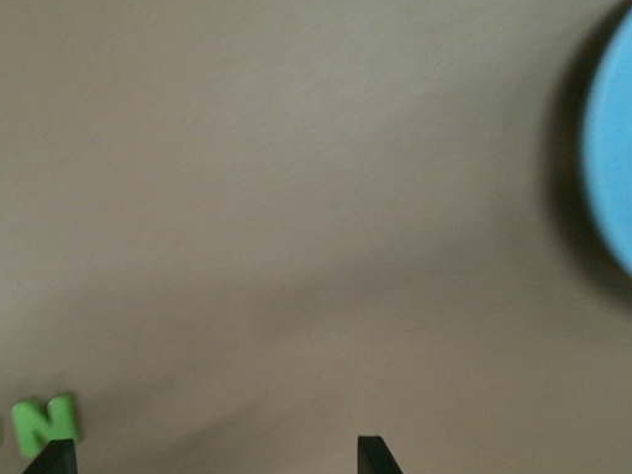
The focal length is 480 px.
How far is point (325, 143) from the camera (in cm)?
25.4
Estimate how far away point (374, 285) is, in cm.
26.5
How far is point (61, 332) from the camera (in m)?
0.262
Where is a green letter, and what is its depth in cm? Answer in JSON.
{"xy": [38, 425], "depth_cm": 26.1}
